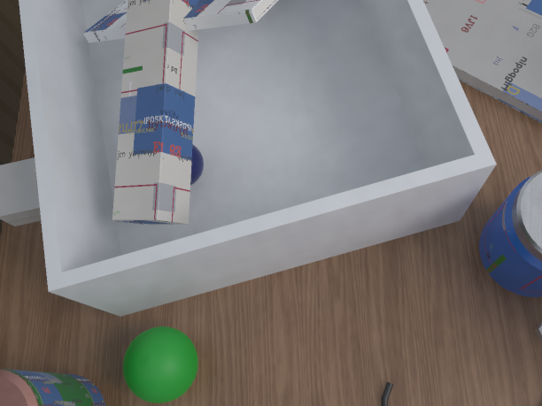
Which one is closer to the lens, the spot at pixel [212, 45] or the spot at pixel [447, 81], in this image?
(A) the spot at pixel [212, 45] (B) the spot at pixel [447, 81]
(B)
Now find how far the box located at [157, 109] is from the ball located at [160, 364].
(A) 26.3 centimeters (B) 18.8 centimeters (C) 37.0 centimeters
(B)
Looking at this photo, what's the depth of the box located at [157, 109]?
(A) 24.4 centimeters (B) 40.4 centimeters (C) 14.8 centimeters (D) 9.0 centimeters
(B)
am i right that the ball located at [160, 364] is further from camera than the spot at pixel [532, 88]
(A) No (B) Yes
(A)
Could you estimate how far the spot at pixel [128, 147] is from the camera?
(A) 41.4 centimeters (B) 83.9 centimeters (C) 20.4 centimeters
(A)
If I drew a straight line from the spot at pixel [487, 30] to the spot at pixel [212, 45], how long would it be?
(A) 9.9 centimeters (B) 16.1 centimeters (C) 26.2 centimeters (D) 42.6 centimeters
(C)
